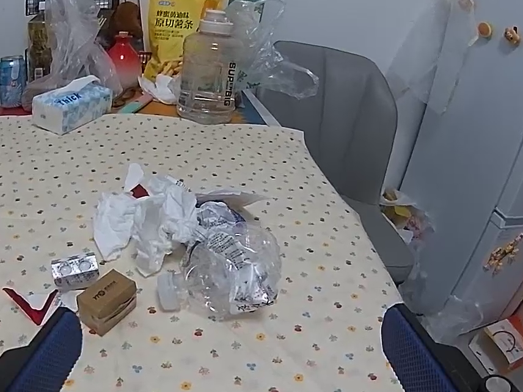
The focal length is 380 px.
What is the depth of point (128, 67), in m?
0.848
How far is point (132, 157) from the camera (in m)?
0.577
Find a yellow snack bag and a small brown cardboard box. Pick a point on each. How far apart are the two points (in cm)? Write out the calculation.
Yellow snack bag: pixel (176, 7), depth ≈ 84.9 cm
Small brown cardboard box: pixel (106, 301), depth ≈ 28.2 cm
Difference in the image plane ≈ 57.6 cm
Depth difference = 84.9 - 28.2 = 56.7 cm
Distance = √(difference in the image plane² + depth difference²) = √(57.6² + 56.7²) = 80.8 cm
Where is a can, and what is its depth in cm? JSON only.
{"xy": [14, 65], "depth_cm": 67.6}
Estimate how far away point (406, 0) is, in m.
1.098
